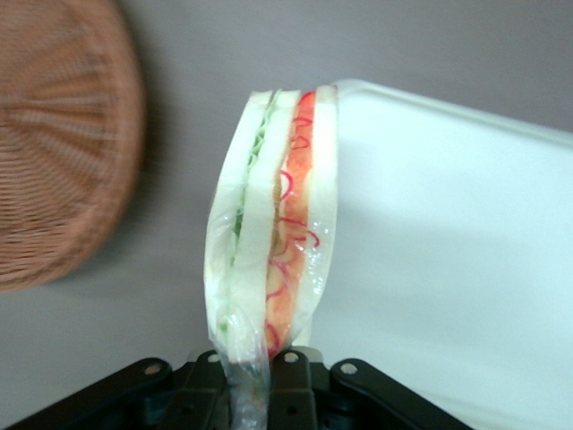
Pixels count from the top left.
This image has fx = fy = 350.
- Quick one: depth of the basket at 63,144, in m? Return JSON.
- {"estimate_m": 0.288}
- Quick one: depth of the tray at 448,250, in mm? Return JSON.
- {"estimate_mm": 294}
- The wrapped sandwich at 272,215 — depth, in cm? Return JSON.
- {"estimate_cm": 13.4}
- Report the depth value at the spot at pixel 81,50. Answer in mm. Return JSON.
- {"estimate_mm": 268}
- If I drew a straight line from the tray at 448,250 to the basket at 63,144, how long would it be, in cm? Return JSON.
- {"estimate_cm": 33.6}
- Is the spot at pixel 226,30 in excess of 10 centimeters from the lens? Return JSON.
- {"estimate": true}
